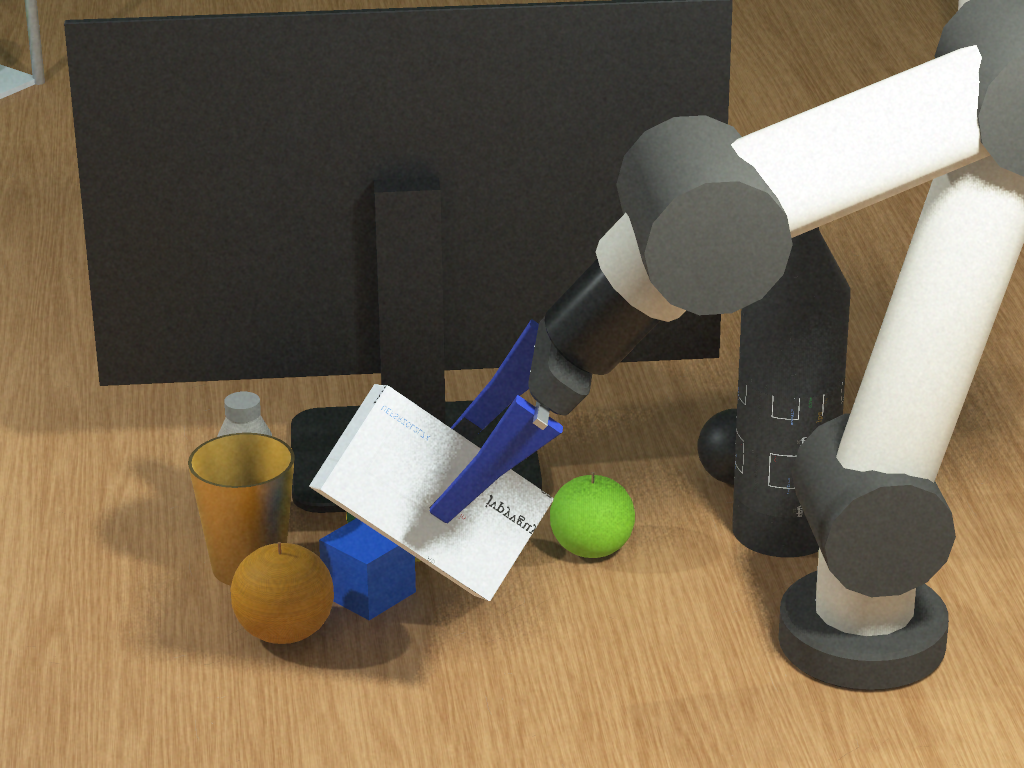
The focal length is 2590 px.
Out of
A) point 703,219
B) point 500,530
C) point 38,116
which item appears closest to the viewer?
point 703,219

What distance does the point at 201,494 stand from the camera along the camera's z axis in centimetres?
211.4

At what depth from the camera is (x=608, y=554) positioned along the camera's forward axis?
7.147 ft

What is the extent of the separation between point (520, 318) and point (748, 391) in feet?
0.781

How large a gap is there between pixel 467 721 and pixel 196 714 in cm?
21.0

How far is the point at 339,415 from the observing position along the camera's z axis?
2.381m

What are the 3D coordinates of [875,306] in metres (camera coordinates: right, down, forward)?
(0.362, -0.077, 2.581)

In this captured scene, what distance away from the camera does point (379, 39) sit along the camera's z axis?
2128mm

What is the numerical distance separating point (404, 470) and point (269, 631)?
210 mm

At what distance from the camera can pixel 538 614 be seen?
6.951 feet

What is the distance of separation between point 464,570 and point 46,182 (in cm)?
107.9

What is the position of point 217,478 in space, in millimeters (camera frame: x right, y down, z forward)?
(-246, 79, 2170)

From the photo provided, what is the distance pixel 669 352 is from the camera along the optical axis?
7.531 ft

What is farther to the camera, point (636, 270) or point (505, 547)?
point (505, 547)

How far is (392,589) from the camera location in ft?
6.964

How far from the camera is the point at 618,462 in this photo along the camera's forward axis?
7.629ft

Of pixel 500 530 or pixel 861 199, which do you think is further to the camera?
pixel 500 530
